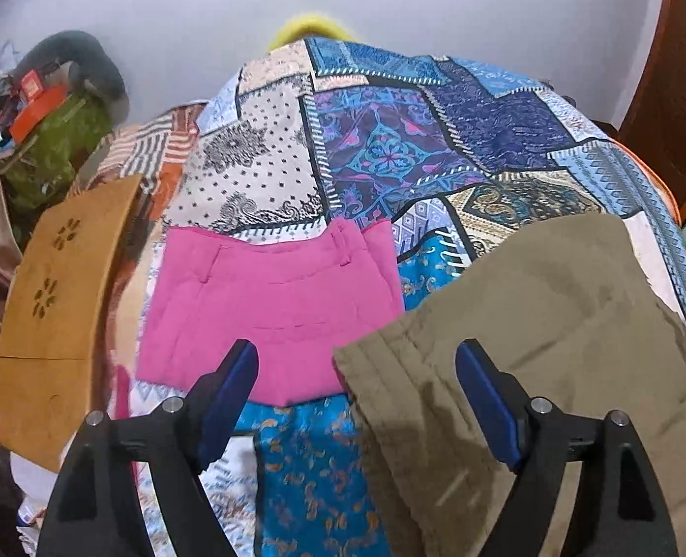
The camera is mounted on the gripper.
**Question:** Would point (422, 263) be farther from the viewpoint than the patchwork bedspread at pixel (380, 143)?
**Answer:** No.

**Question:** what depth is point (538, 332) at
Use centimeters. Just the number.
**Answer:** 16.2

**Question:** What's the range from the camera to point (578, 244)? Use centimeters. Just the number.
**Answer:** 19.4

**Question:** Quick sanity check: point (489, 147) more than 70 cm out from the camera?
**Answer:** No.

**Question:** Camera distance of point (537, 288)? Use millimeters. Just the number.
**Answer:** 178

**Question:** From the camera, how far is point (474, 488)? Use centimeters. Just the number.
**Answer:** 11.7

